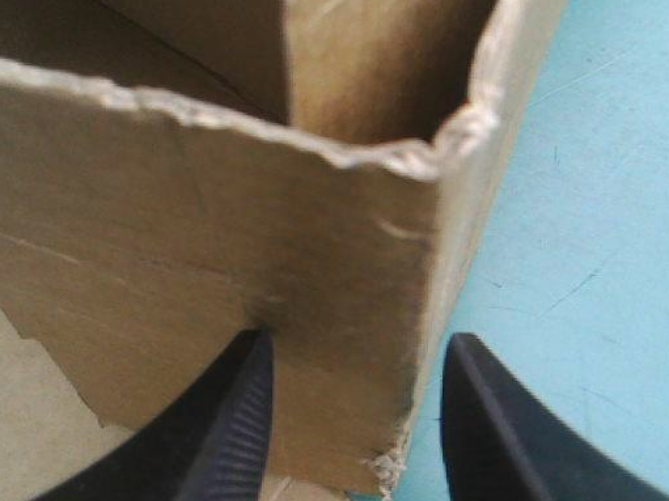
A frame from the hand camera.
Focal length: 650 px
> Relative to my fingertips, how far to the side is the box @ [296, 191] in centimetres? Just the number. Positive means right.
-0.8
> Measure how far the box @ [296, 191] sits above or below the gripper's centerline in the wrist view. In centimetres, please. Just the number. Positive means up.
4.6
